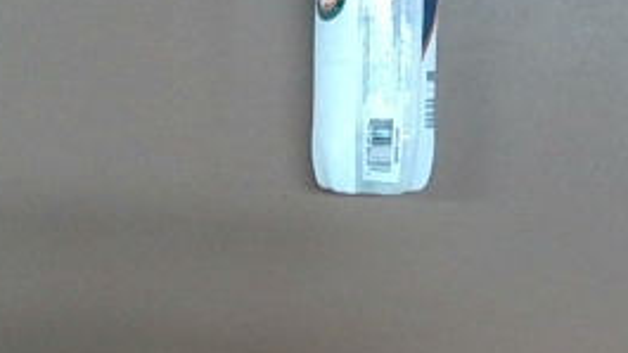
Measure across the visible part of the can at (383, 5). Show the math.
Physical size: about 7.6 cm
Edge pixels: (310, 4), (438, 7)
Size in the image = sqrt((438 - 310)^2 + (7 - 4)^2) = 128 px
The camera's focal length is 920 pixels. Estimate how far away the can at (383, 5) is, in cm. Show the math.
Distance from the camera = focal length * physical size / size in the image = 920 * 7.6 / 128 = 54.6 cm
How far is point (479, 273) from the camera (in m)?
0.623
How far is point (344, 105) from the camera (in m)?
0.537
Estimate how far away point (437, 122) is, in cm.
60.4
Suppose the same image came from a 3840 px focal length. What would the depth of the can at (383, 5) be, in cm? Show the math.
Distance from the camera = focal length * physical size / size in the image = 3840 * 7.6 / 128 = 228.0 cm
